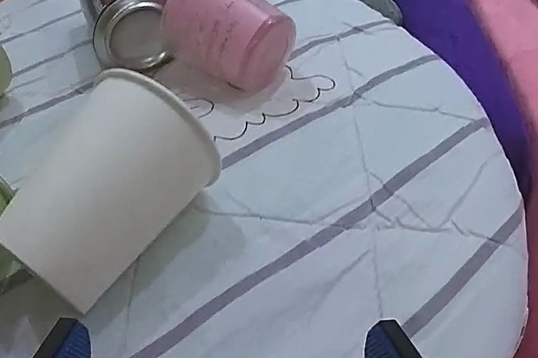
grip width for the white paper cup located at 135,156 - 56 millimetres
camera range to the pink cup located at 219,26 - 242 millimetres
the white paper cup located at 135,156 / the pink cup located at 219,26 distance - 122 millimetres
